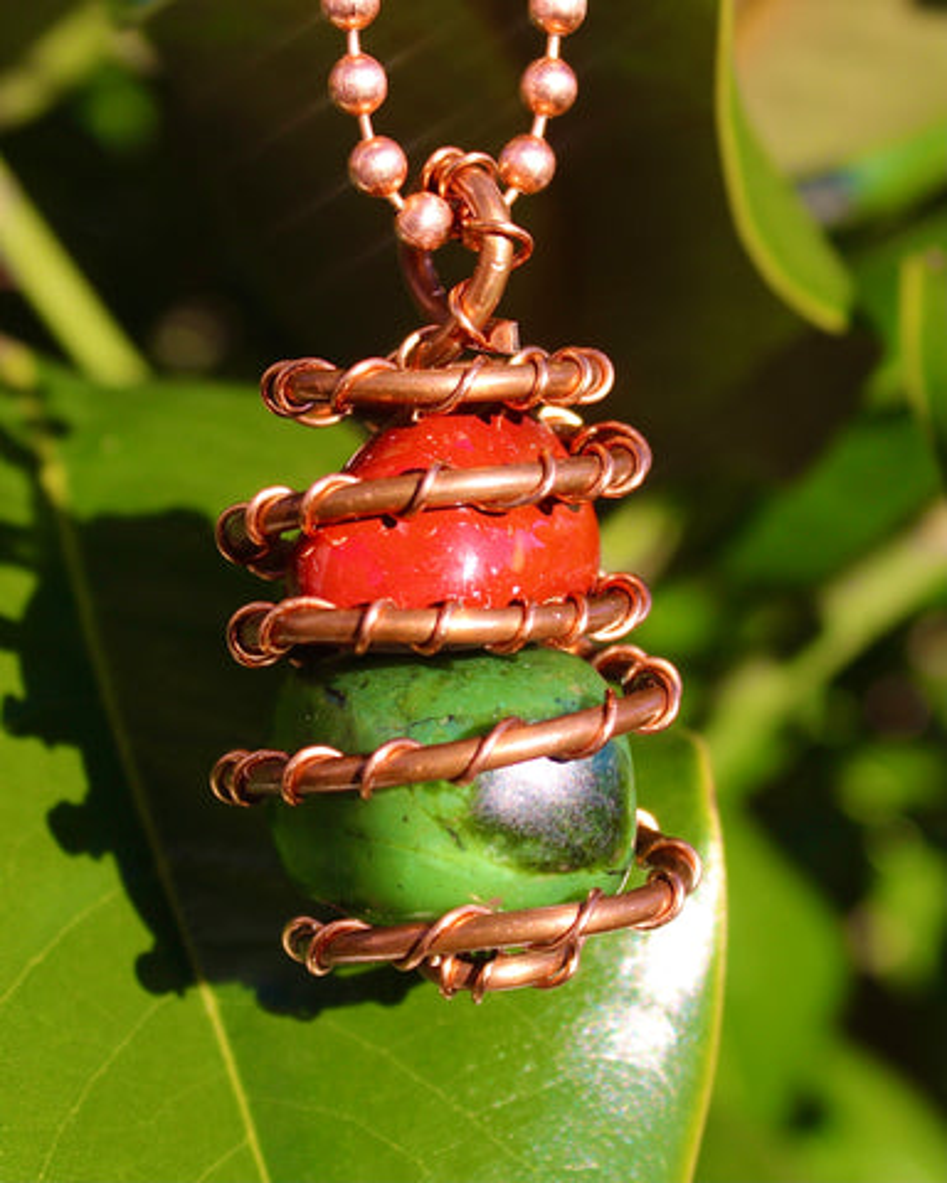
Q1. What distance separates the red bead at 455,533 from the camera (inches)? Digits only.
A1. 4.0

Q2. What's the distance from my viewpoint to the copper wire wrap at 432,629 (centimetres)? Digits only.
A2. 9.9

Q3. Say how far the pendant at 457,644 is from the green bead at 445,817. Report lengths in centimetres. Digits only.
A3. 0.8

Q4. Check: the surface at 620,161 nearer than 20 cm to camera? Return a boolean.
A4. True

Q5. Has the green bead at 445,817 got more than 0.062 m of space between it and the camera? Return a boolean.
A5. True

